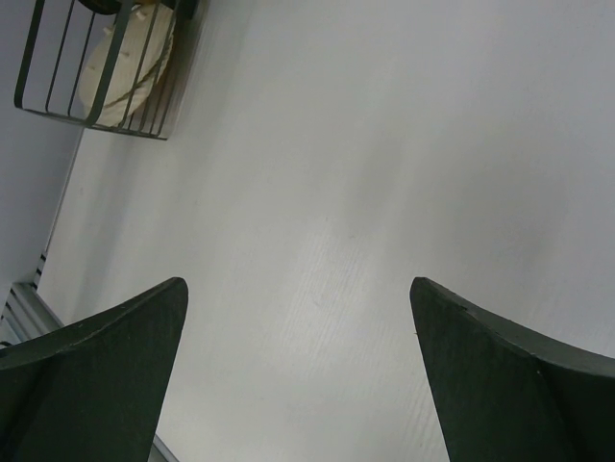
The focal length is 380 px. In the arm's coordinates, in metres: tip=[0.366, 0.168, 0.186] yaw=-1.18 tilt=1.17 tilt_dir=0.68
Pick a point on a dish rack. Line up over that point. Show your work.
Dish rack: pixel (86, 123)
Where the gripper would land: (422, 300)
Offset right in the image: about -0.310 m
Offset up in the image: about 0.186 m
Image right, in the arm's axes = (cos(yaw), sin(yaw)) = (cos(-1.18), sin(-1.18)) = (0.381, -0.925)
Image up, in the arm's axes = (-sin(yaw), cos(yaw)) = (0.925, 0.381)
Move = offset right * image right + offset up * image up = -0.310 * (0.381, -0.925) + 0.186 * (0.925, 0.381) = (0.054, 0.358) m
Goal = tip + move = (0.366, 0.168) + (0.054, 0.358) = (0.420, 0.526) m
Distance to move = sqrt(0.054^2 + 0.358^2) = 0.362 m
Lined up to begin with (within 0.02 m)? 0.362 >= 0.02, so no
